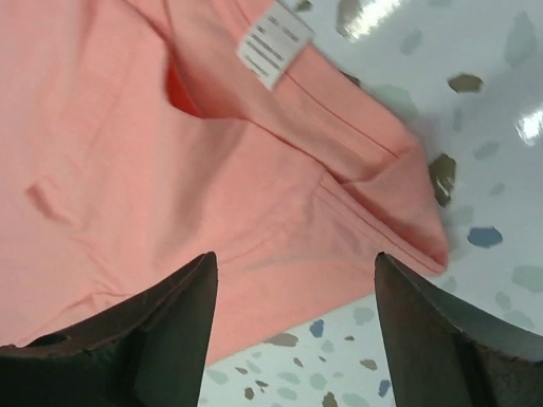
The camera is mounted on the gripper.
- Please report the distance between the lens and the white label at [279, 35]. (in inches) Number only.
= 8.0
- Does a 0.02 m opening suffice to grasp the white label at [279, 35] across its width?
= no
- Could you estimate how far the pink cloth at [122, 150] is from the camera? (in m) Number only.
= 0.271
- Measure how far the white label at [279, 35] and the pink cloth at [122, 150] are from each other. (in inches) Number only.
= 5.3
